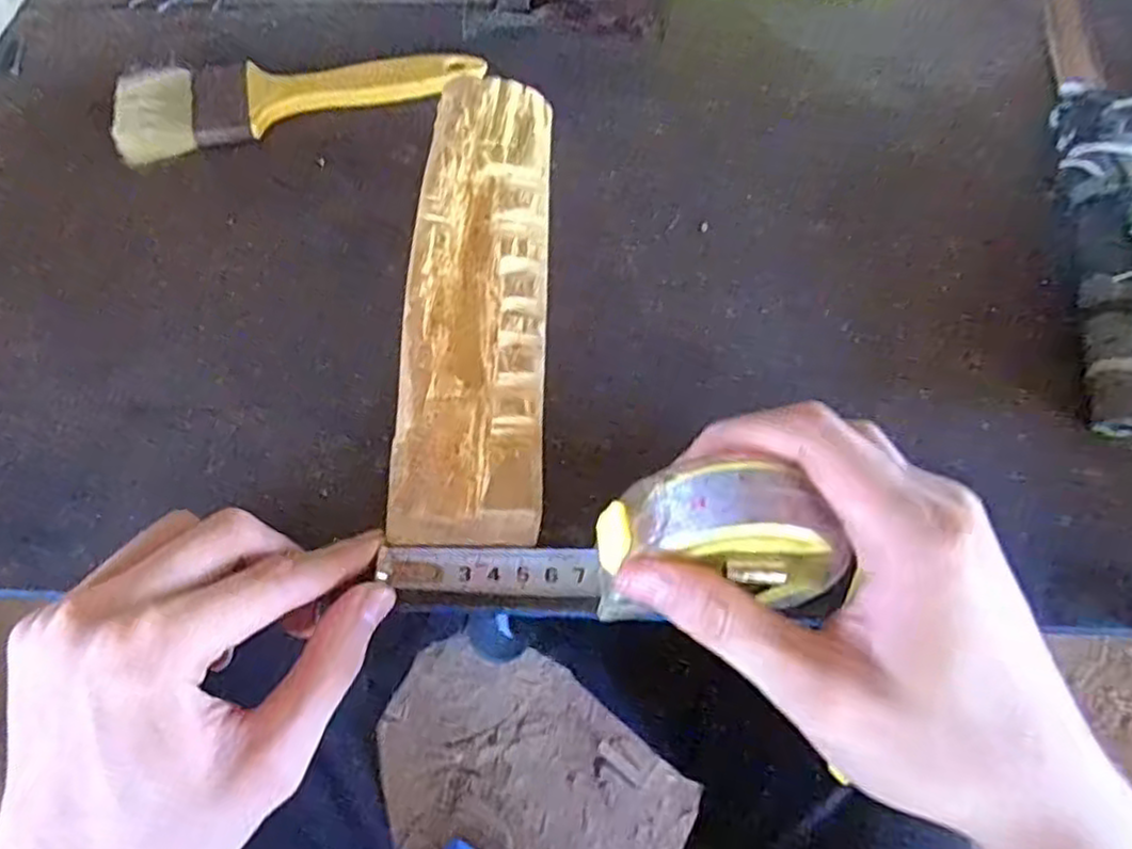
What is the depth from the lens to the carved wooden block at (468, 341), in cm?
29.6
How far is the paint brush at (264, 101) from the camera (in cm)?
37.2
